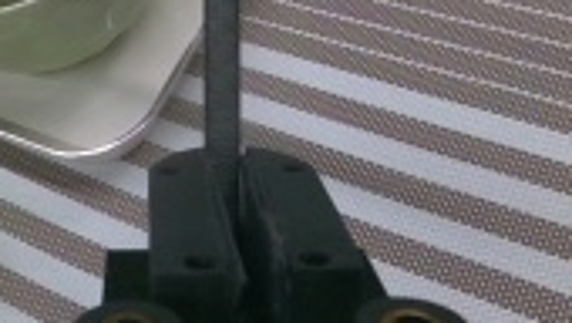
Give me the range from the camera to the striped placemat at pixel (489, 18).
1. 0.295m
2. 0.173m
1
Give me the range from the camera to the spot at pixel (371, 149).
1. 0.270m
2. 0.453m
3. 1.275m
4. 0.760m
1
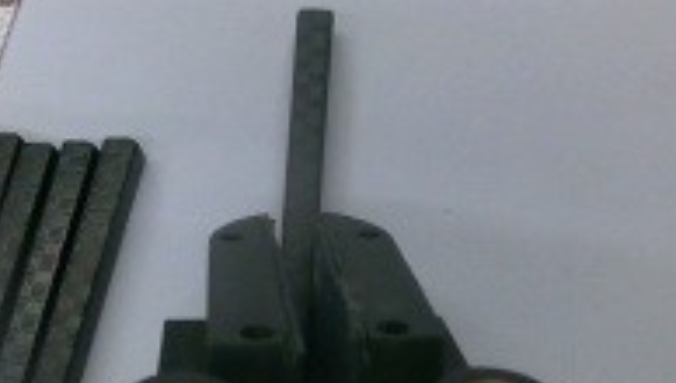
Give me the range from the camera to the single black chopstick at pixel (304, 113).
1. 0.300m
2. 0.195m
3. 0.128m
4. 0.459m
3
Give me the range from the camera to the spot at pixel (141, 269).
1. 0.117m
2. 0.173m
1
